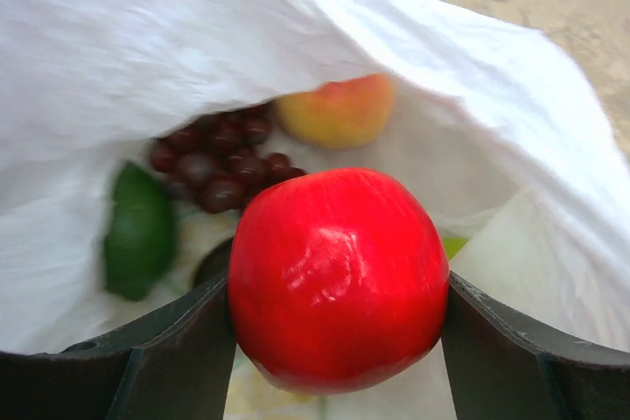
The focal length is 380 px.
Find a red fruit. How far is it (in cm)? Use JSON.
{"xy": [339, 276], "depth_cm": 9.8}
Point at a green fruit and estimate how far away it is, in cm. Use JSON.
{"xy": [139, 231], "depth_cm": 22.2}
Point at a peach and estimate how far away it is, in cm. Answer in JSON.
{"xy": [340, 108], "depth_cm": 23.3}
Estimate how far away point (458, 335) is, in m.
0.115
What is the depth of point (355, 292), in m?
0.098
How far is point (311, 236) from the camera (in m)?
0.100
